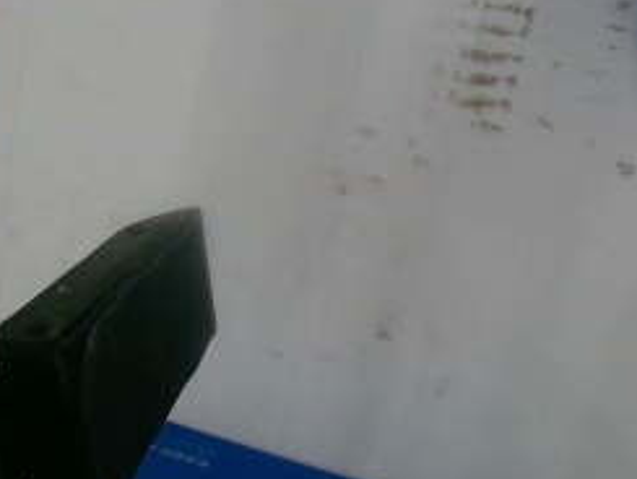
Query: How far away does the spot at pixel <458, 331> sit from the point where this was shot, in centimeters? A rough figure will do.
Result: 28
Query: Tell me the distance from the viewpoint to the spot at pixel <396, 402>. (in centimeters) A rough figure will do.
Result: 30
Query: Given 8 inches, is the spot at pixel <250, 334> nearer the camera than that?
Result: nope
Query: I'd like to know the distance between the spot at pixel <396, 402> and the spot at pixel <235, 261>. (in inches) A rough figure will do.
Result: 4
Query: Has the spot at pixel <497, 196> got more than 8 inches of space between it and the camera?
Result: yep
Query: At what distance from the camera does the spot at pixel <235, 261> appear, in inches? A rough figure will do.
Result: 12
